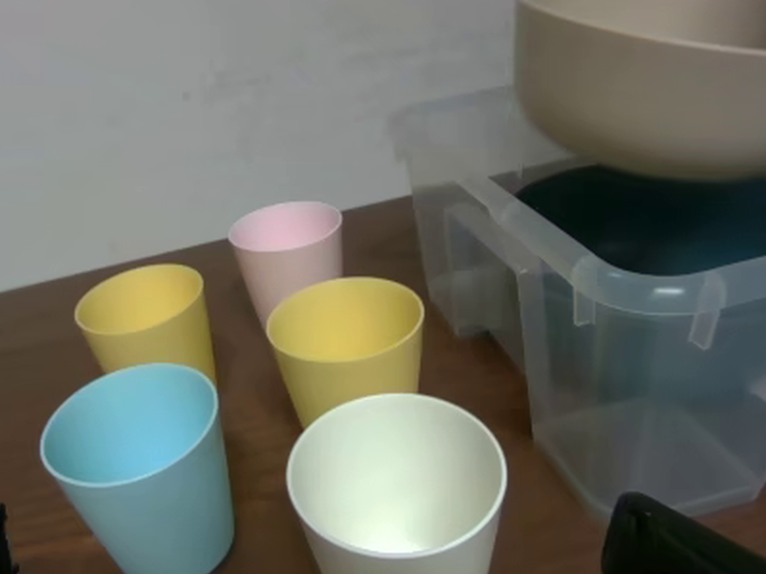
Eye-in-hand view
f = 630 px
the cream bowl at <692, 70> left-right offset relative to the gripper	right by 6 inches
fingers to the cream bowl at <692, 70> forward along the tool axis	7 inches
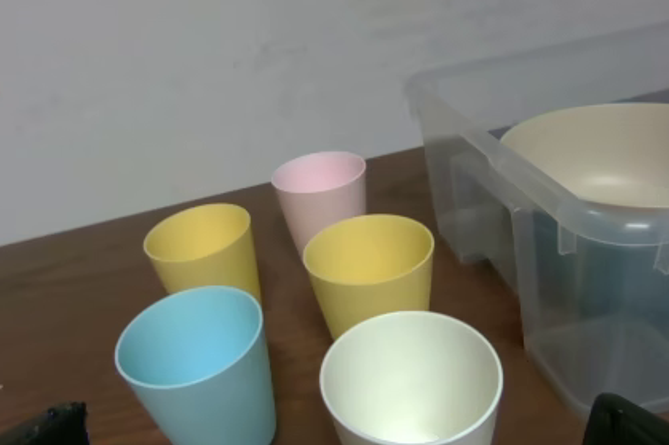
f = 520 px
the cream cup at <411, 417> left-right offset relative to the gripper	right by 2 inches
fingers to the cream cup at <411, 417> forward along the tool axis	5 inches
